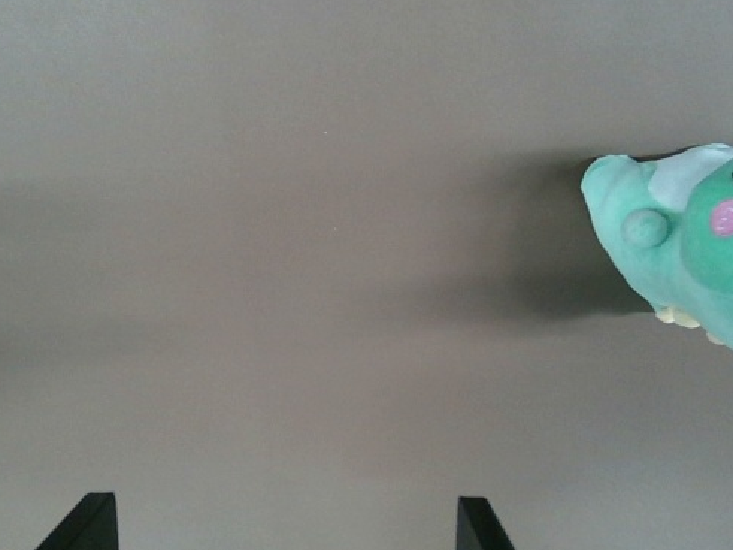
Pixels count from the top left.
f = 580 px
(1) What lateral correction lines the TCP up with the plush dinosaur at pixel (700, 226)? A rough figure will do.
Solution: 8 in to the right
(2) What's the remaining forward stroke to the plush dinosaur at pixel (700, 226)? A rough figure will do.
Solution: 5 in
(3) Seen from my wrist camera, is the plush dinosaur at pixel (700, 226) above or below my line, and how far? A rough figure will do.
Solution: 3 in up
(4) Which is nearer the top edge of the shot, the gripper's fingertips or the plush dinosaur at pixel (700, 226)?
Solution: the plush dinosaur at pixel (700, 226)
